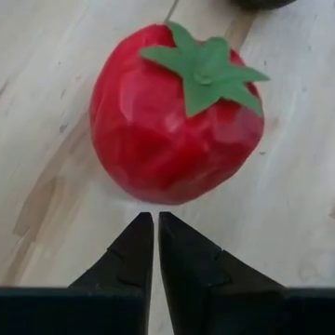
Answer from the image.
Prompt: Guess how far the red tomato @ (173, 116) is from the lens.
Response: Looks like 0.090 m.

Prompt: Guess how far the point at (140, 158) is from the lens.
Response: Looks like 0.094 m.

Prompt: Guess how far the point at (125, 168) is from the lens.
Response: Looks like 0.098 m.

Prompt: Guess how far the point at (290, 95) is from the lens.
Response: Looks like 0.183 m.

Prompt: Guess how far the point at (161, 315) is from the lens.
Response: Looks like 0.146 m.

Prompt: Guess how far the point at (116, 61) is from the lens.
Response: Looks like 0.097 m.

